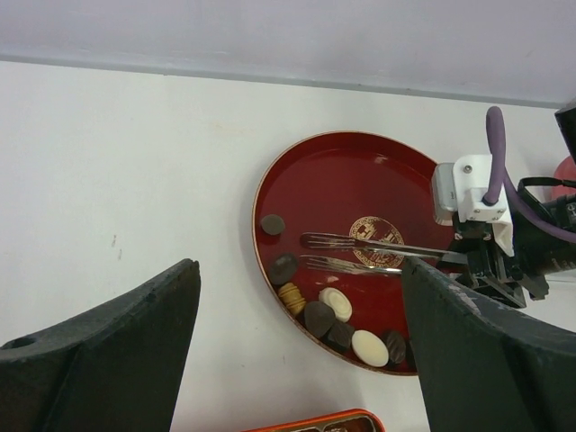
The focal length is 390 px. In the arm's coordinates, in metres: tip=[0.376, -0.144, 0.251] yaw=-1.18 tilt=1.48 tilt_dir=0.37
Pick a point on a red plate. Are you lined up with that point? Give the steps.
Red plate: pixel (340, 189)
Going straight down, the gripper lands at: (232, 385)
Gap right in the picture ≈ 0.109 m
Gap up in the picture ≈ 0.229 m
Picture right, in the arm's axes = (cos(yaw), sin(yaw)) = (cos(-1.18), sin(-1.18)) = (0.381, -0.925)
Picture up, in the arm's axes = (-sin(yaw), cos(yaw)) = (0.925, 0.381)
Move = gap right * picture right + gap up * picture up = 0.109 * (0.381, -0.925) + 0.229 * (0.925, 0.381) = (0.253, -0.014) m
Target = tip + move = (0.376, -0.144) + (0.253, -0.014) = (0.629, -0.158) m
Distance to move = sqrt(0.253^2 + (-0.014)^2) = 0.253 m
Lined up (within 0.02 m)? 0.253 >= 0.02, so no
